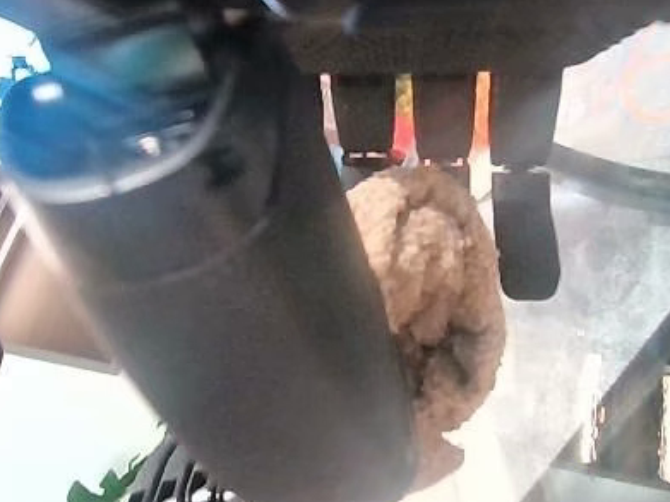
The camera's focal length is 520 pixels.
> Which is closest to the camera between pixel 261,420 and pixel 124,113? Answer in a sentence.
In this photo, of pixel 261,420 and pixel 124,113, the one closer to the camera is pixel 124,113.
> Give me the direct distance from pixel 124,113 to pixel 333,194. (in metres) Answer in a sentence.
The actual distance between pixel 124,113 and pixel 333,194 is close to 0.026 m.
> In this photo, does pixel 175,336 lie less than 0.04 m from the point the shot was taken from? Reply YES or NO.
NO
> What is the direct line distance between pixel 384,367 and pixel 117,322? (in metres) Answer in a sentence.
In the real scene, pixel 384,367 and pixel 117,322 are separated by 0.040 m, point to point.
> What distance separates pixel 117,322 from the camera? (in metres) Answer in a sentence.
Pixel 117,322 sits 0.066 m from the camera.
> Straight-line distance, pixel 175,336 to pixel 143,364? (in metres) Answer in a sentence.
The Euclidean distance from pixel 175,336 to pixel 143,364 measures 0.007 m.
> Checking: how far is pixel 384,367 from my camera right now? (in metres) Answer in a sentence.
Looking through the camera, pixel 384,367 is about 0.085 m away.
